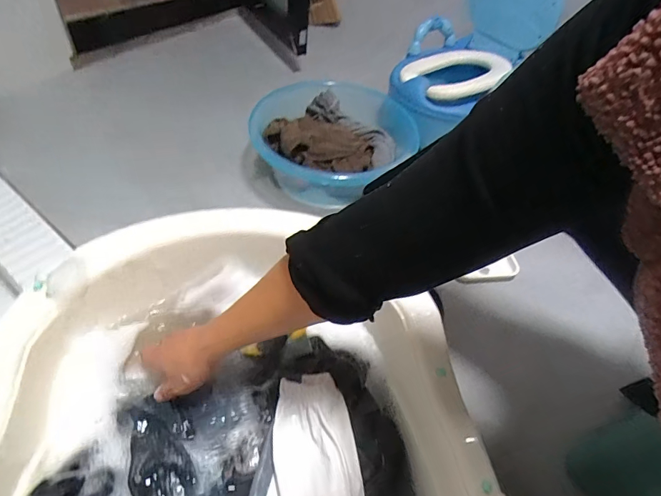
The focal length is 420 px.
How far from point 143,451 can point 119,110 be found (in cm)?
121.4

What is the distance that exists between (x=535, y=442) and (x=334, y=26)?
1.457m

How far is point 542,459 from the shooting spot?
64.4 centimetres

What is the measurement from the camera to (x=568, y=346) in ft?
2.450

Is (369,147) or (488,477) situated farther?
(369,147)

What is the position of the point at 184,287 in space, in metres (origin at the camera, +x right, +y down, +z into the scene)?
(-0.211, 0.057, 0.601)

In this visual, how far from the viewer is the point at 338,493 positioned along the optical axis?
454mm

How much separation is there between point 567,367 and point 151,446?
26.43 inches

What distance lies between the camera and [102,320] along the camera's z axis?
0.542 meters

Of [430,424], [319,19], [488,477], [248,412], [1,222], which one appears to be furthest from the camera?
[319,19]

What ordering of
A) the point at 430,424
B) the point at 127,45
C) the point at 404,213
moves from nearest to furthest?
the point at 404,213, the point at 430,424, the point at 127,45

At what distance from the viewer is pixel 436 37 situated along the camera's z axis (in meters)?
1.096

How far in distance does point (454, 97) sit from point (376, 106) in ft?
0.621

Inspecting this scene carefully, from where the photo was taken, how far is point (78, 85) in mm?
1222

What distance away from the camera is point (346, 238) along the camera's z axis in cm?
33.9

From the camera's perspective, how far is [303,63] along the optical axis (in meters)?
1.348

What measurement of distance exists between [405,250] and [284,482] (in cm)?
31.4

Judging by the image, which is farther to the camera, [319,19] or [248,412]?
[319,19]

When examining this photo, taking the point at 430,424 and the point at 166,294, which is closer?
the point at 430,424

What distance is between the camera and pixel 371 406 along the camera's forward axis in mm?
524

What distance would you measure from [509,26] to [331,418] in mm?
991

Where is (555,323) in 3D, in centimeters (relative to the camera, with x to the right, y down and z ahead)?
(41.2, 13.8, 76.3)

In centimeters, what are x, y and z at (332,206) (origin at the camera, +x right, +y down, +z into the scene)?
(0.5, -9.2, 91.8)
